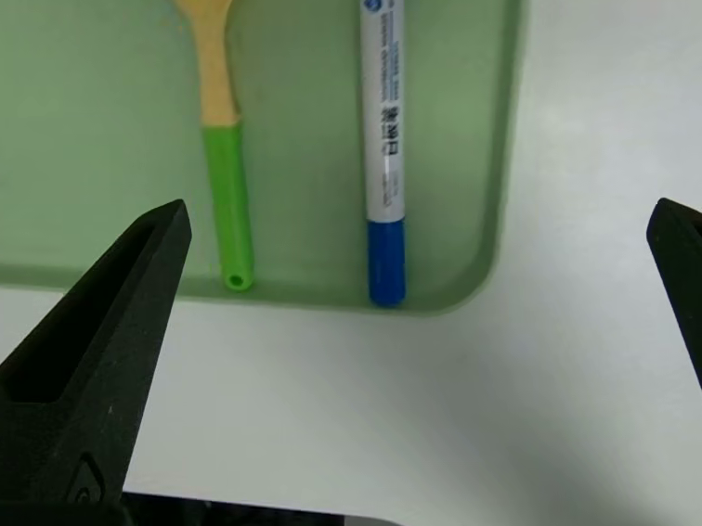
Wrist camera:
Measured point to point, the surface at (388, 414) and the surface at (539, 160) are 0.15 meters apart.
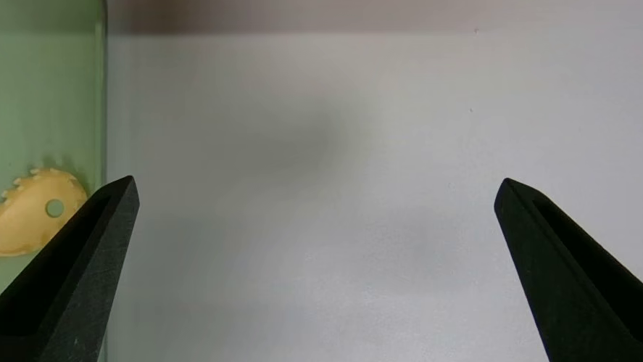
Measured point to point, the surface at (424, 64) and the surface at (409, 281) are 0.12 meters apart.
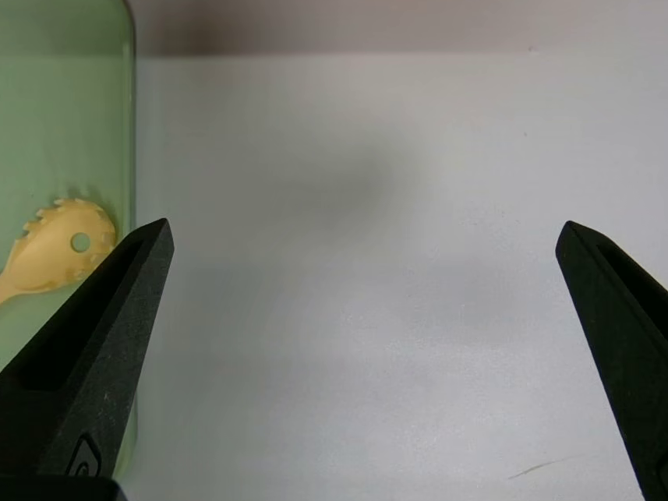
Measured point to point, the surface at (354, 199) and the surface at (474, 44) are 0.10 meters apart.
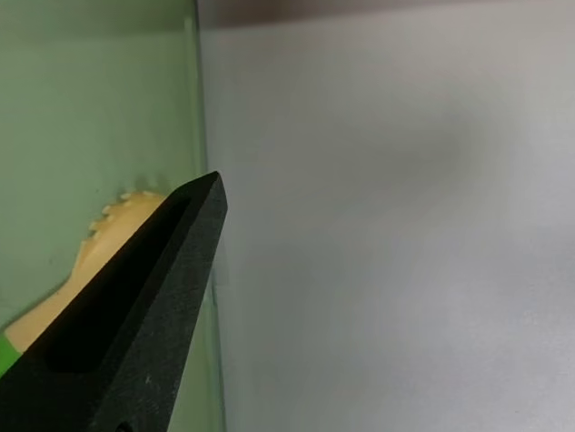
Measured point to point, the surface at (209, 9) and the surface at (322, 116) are 0.07 meters apart.
